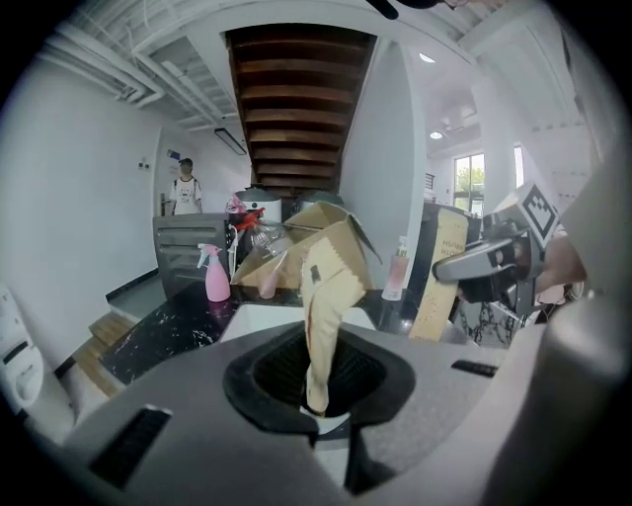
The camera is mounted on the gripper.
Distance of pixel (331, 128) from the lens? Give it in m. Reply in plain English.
1.59 m or so.
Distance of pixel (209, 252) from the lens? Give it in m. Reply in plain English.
0.43 m or so.
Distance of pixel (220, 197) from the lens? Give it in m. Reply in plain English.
3.16 m or so.
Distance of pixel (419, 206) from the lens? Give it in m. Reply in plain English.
0.79 m or so.
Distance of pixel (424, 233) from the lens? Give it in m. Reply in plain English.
0.92 m or so.
